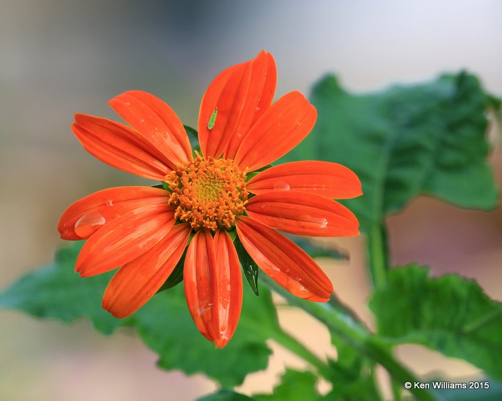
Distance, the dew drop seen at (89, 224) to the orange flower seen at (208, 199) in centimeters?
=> distance from the dew drop seen at (89, 224) to the orange flower seen at (208, 199) is roughly 3.0 cm
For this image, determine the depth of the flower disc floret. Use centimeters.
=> The scene depth at the flower disc floret is 19.9 cm.
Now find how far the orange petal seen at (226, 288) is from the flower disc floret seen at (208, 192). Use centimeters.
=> Between the flower disc floret seen at (208, 192) and the orange petal seen at (226, 288), the distance is 2.7 cm.
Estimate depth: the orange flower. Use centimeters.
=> The estimated depth of the orange flower from the camera is 19.7 cm.
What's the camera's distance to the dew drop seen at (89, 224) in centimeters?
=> The dew drop seen at (89, 224) lies at roughly 18.8 cm from the camera.
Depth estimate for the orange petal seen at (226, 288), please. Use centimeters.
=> The orange petal seen at (226, 288) has a depth from the camera of 18.6 cm.
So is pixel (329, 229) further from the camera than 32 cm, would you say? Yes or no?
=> No
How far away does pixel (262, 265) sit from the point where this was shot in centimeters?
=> The camera is separated from pixel (262, 265) by 18.8 cm.
